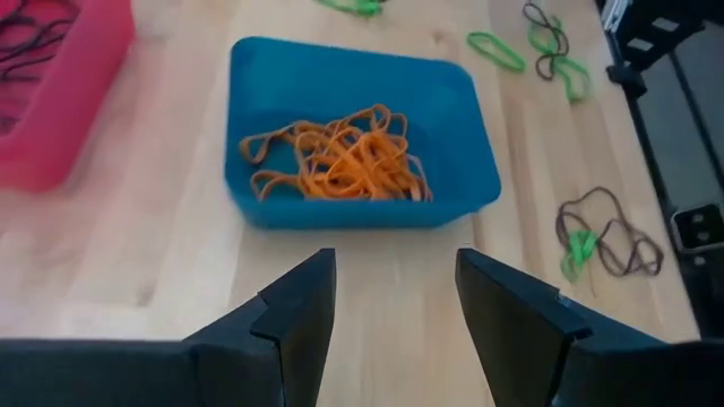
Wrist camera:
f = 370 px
Suppose a camera move to centre the red basket at (51, 105) is too large. Which side of centre will the red basket at (51, 105) end up on, left or right?
right
To tow the red basket at (51, 105) further from the centre of the photo, which side of it should the rope be tied to, left or right?
left
